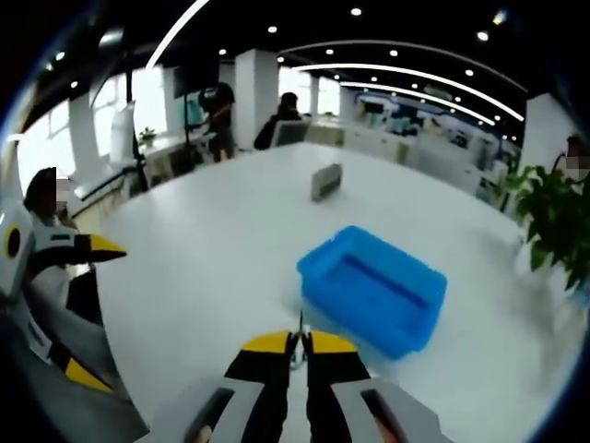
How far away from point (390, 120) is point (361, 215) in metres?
5.100

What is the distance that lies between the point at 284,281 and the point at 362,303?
111mm

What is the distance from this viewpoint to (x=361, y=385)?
2.01 inches

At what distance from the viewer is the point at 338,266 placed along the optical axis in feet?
0.942

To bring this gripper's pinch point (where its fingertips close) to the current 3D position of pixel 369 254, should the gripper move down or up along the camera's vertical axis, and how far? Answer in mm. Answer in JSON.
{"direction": "up", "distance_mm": 33}

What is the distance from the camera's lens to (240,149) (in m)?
3.746

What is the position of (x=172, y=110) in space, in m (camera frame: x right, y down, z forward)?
(-2.593, -2.593, 2.825)

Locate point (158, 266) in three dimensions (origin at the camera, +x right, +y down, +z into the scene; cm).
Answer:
(-23.9, 5.3, 27.1)

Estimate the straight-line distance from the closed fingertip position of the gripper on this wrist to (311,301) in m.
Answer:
0.117

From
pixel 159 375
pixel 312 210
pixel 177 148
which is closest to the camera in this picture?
pixel 159 375

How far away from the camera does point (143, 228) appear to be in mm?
357

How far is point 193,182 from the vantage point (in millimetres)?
573

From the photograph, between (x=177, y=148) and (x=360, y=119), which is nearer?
(x=177, y=148)

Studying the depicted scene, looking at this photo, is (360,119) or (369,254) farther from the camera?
(360,119)

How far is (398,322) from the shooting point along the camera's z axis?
0.208 meters

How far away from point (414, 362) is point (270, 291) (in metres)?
0.209

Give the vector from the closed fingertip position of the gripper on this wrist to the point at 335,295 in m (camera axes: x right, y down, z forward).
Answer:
(0.035, 0.001, 0.069)

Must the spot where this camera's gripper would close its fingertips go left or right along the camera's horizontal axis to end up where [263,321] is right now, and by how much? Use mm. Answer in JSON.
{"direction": "left", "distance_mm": 45}

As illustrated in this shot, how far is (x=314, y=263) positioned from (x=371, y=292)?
9.0 centimetres

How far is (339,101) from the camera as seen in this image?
15.780 ft

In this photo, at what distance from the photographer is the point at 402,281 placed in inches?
9.78

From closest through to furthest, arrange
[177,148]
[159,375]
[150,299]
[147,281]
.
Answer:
[159,375] < [150,299] < [147,281] < [177,148]

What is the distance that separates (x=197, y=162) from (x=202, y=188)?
1749mm

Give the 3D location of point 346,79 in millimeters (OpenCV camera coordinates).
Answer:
(1435, -4599, 4318)

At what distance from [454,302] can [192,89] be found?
1.990 metres

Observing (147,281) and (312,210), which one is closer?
(147,281)

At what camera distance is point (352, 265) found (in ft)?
0.947
